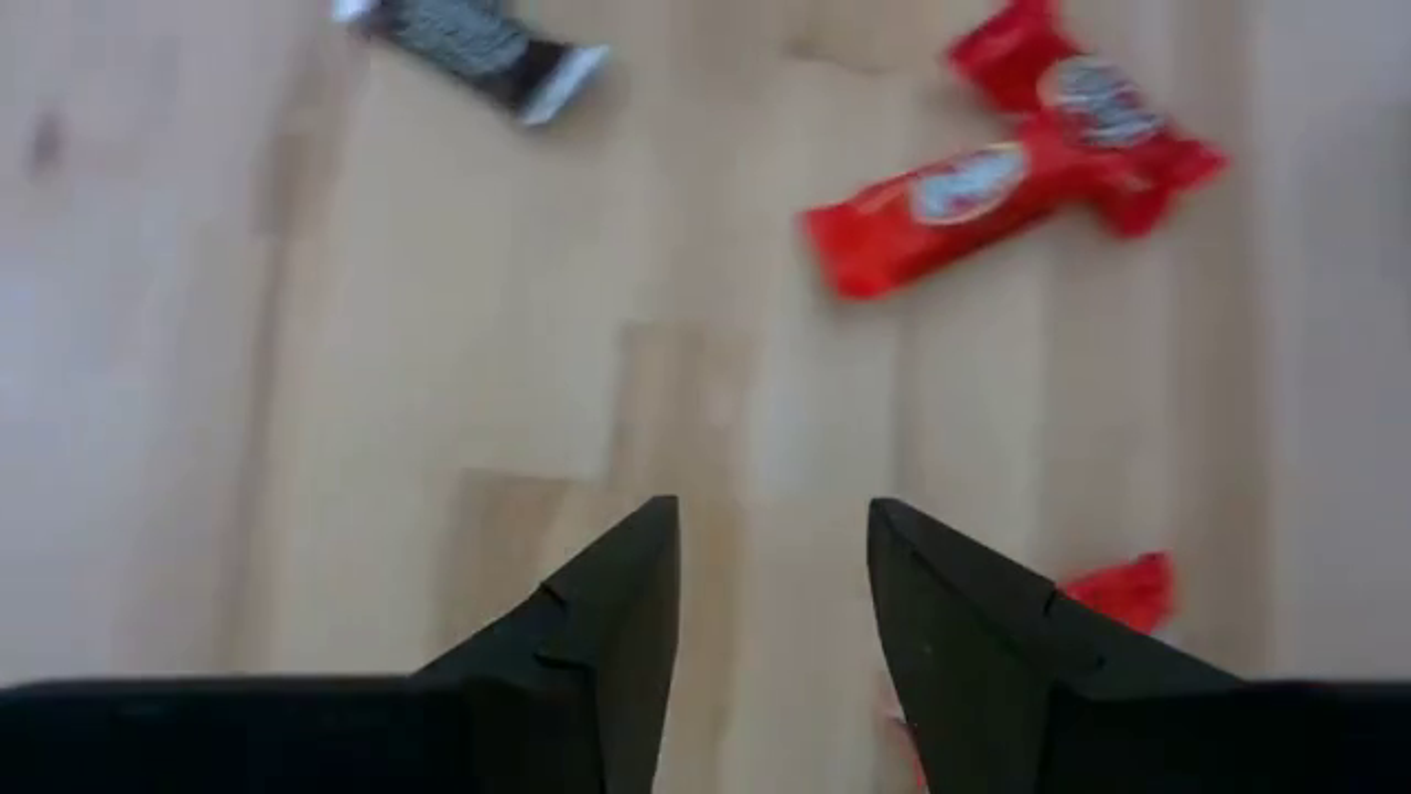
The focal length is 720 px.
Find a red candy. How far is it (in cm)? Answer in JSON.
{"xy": [949, 208], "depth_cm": 20.6}
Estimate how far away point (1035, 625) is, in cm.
6.7
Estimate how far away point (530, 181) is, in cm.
21.7
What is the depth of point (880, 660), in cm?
21.1
